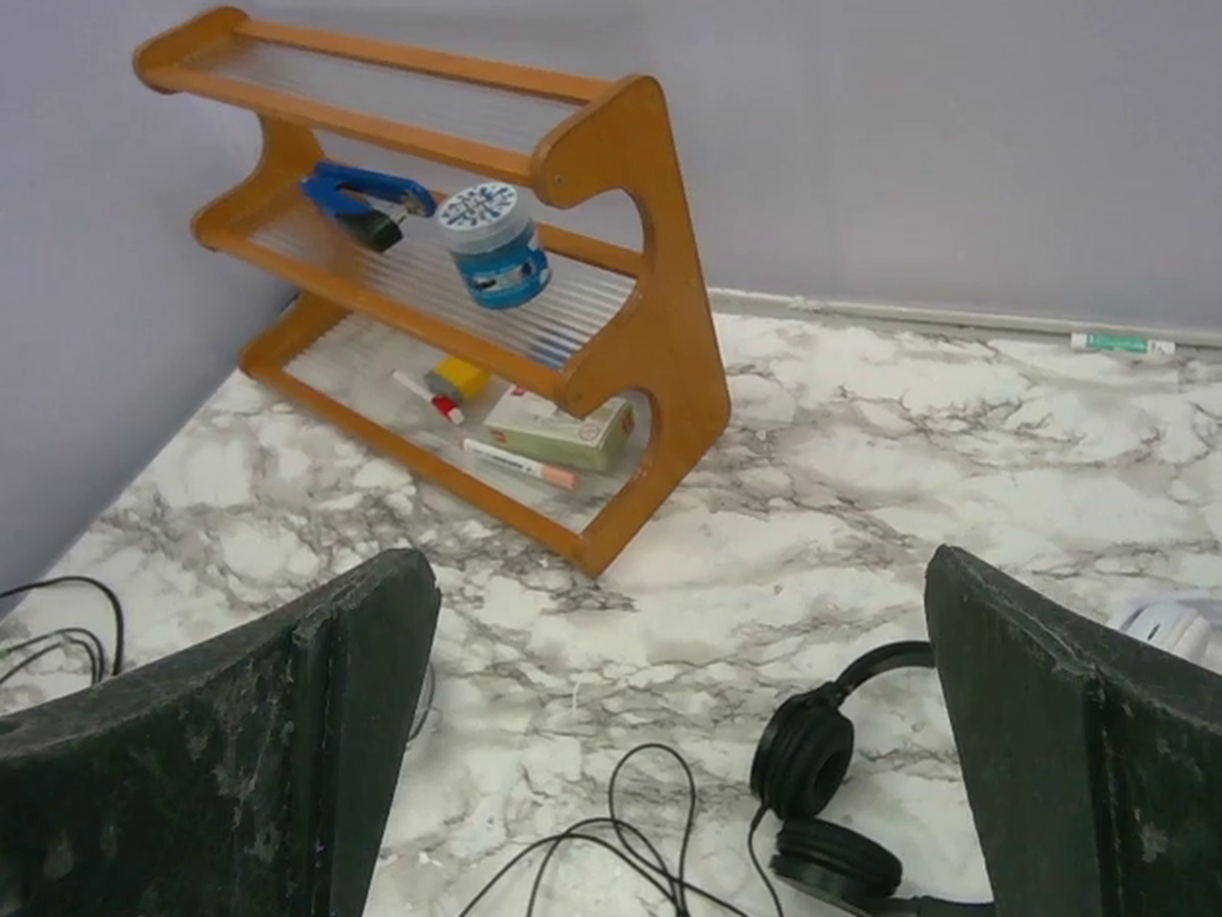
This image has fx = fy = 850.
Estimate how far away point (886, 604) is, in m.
0.590
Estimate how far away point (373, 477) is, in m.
0.763
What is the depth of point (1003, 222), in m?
0.691
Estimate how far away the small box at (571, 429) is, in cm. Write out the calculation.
Physical size ≈ 12.0 cm
Edge pixels: (484, 420), (626, 436)
Size in pixels = √((626 − 484)² + (436 − 420)²) = 143 px
Depth = focal length × physical size / size in pixels = 850 × 12.0 / 143 = 71.3 cm
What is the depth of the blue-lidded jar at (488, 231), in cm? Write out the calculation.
Physical size ≈ 8.8 cm
Edge pixels: (468, 189), (522, 302)
Size in pixels = √((522 − 468)² + (302 − 189)²) = 125 px
Depth = focal length × physical size / size in pixels = 850 × 8.8 / 125 = 59.8 cm
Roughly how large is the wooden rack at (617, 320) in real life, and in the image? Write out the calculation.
Physical size ≈ 56.1 cm
Edge pixels: (141, 46), (726, 388)
Size in pixels = √((726 − 141)² + (388 − 46)²) = 678 px
